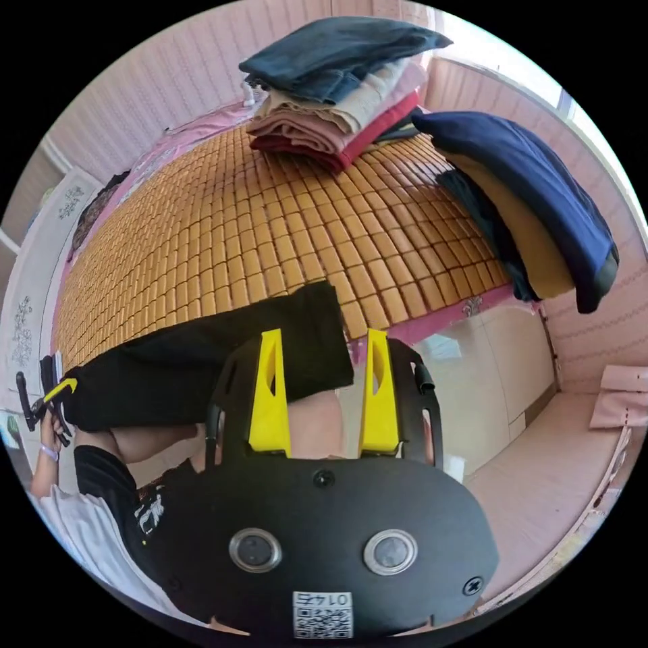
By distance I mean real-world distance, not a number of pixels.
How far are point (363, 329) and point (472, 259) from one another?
21.9 cm

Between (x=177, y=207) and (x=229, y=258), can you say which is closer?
(x=229, y=258)

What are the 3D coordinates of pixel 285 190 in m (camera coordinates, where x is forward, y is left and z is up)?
(0.300, 0.077, 0.270)

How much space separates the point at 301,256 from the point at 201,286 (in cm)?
17.4

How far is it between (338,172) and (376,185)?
0.252 feet

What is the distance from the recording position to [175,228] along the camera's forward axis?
0.31m

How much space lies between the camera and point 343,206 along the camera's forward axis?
11.00 inches

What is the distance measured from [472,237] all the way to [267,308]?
0.36 meters

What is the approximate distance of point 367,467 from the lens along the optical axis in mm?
46

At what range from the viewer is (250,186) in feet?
1.03

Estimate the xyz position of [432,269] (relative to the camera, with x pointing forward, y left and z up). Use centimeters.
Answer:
(23.9, -15.3, 8.8)

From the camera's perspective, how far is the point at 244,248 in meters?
0.28

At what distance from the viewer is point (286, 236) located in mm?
275

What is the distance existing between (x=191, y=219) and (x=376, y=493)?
19.79 inches

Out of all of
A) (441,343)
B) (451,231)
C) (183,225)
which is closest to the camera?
(451,231)

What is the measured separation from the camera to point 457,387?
80.5 centimetres

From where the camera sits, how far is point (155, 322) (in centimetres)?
26.6

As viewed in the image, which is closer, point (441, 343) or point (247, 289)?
point (247, 289)

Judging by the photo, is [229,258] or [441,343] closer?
[229,258]

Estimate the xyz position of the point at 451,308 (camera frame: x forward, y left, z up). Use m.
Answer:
(0.240, -0.182, 0.034)

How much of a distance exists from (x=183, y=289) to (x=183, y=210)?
0.24m

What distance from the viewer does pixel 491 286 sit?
0.23 m

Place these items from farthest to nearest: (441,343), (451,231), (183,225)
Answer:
(441,343)
(183,225)
(451,231)
